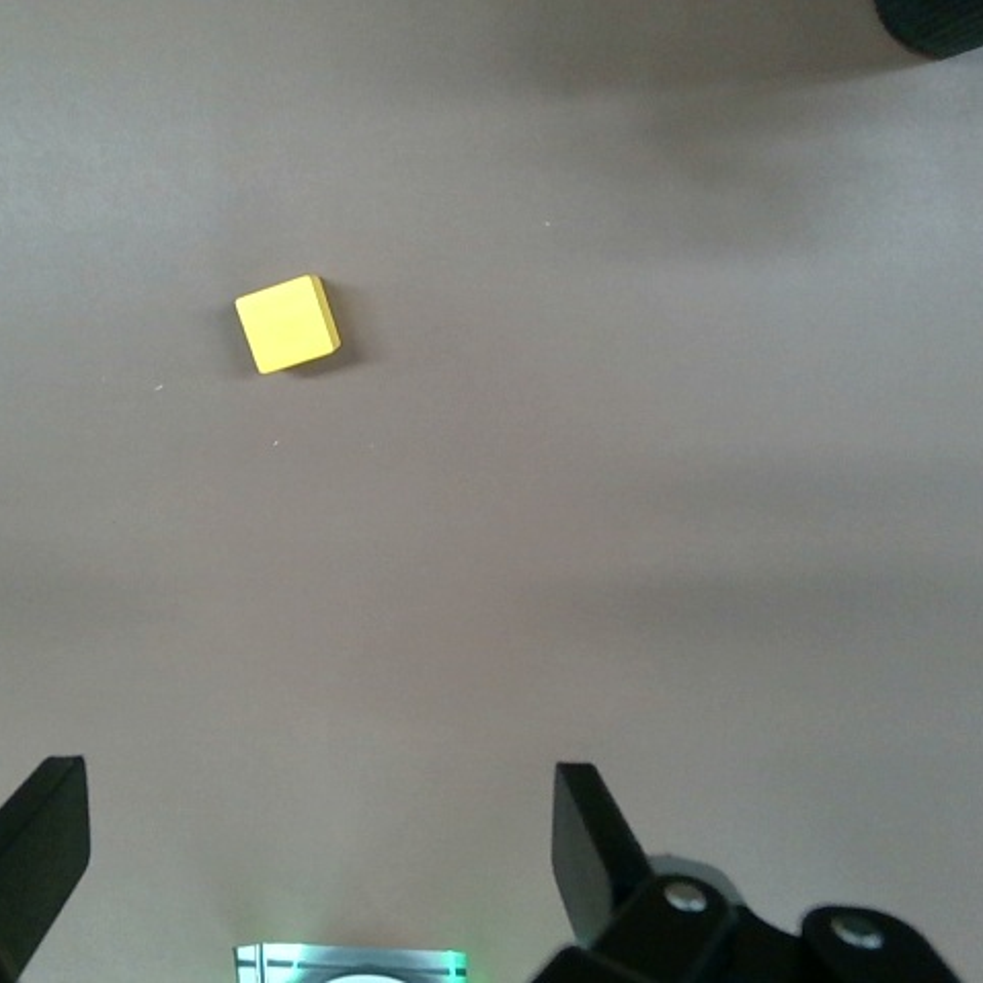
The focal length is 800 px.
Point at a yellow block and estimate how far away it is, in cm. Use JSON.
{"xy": [286, 317], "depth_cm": 49.3}
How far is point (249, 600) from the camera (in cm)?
59.0
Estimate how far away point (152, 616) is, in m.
0.598
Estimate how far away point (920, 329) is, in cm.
51.6
